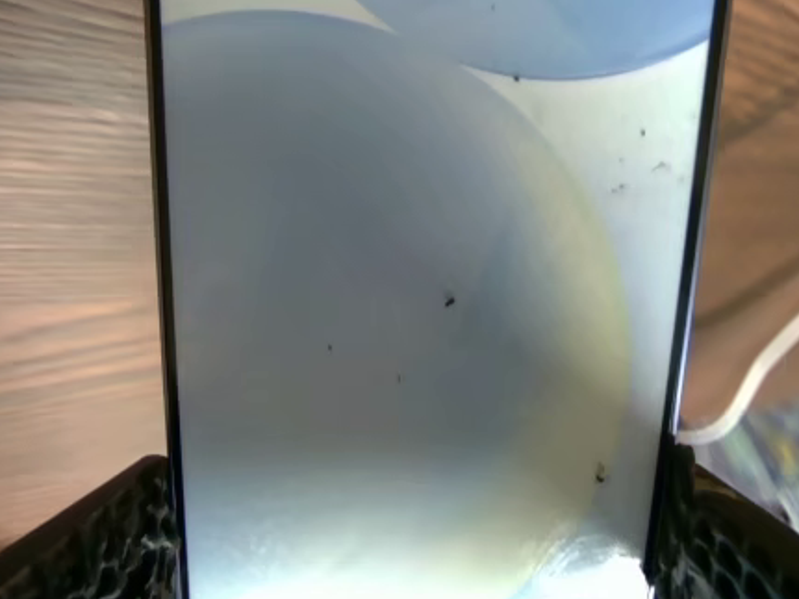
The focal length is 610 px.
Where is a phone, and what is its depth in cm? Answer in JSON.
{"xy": [434, 99], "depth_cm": 7.4}
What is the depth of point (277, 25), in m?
0.072
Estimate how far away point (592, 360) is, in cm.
8.4
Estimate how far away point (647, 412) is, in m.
0.087
